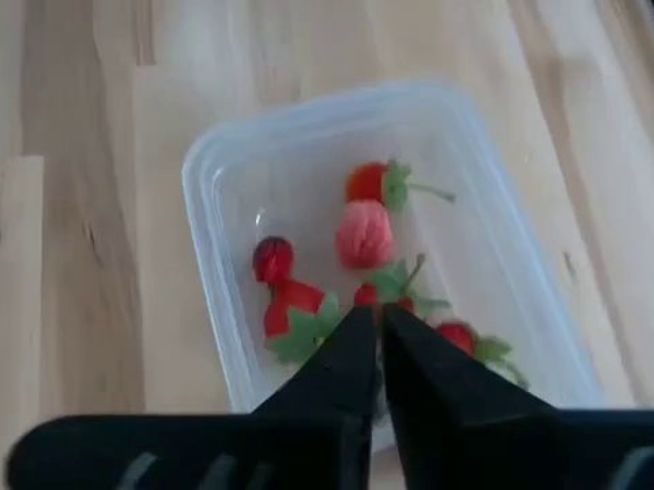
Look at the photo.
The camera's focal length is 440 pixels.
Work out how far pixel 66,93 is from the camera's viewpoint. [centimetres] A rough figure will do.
Approx. 23 centimeters.
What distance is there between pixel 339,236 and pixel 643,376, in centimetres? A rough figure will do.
Approx. 16 centimeters.
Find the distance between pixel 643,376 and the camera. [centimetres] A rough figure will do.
Approx. 21 centimeters.
